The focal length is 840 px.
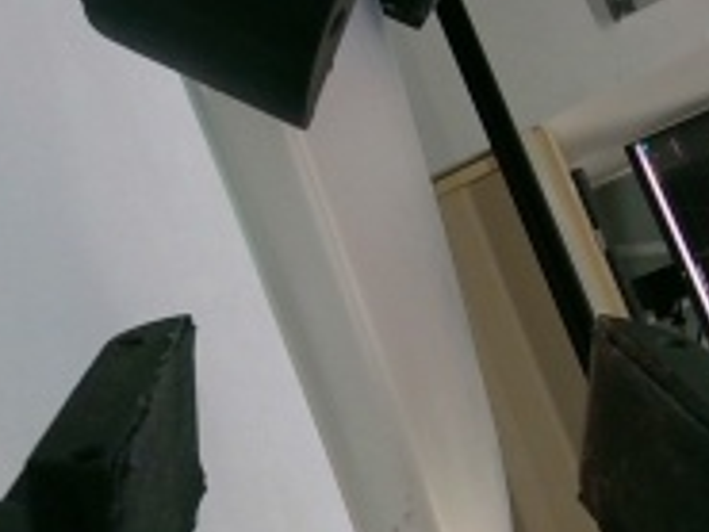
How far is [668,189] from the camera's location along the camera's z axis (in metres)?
1.790

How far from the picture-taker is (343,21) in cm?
7.5

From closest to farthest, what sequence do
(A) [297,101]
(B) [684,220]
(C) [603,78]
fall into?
1. (A) [297,101]
2. (C) [603,78]
3. (B) [684,220]

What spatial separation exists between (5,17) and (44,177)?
0.224ft

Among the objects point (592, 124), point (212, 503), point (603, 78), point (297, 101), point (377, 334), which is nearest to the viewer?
point (297, 101)

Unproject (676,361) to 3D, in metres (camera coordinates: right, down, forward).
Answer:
(0.034, 0.010, 0.088)

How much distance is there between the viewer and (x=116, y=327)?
29.4 cm

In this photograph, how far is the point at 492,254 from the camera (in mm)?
1491

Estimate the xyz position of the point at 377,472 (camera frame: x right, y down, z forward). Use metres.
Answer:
(0.003, 0.024, 0.097)

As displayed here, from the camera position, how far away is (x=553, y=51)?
144.6 cm

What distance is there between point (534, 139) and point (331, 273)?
4.639 ft

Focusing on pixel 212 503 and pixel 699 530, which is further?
pixel 212 503

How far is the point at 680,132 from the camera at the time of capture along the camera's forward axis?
5.897 ft

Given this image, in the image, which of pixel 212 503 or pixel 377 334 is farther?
pixel 212 503

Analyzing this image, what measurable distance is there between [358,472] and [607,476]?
29mm

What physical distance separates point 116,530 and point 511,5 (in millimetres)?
1505

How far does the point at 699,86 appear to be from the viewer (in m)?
1.586

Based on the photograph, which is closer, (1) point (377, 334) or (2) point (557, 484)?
(1) point (377, 334)

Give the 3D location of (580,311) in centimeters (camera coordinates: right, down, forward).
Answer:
(30.0, 6.3, 111.8)

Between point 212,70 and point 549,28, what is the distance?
1.466 metres

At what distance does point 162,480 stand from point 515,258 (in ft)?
4.662

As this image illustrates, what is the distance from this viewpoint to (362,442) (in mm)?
96

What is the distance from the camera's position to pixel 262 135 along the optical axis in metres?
0.087
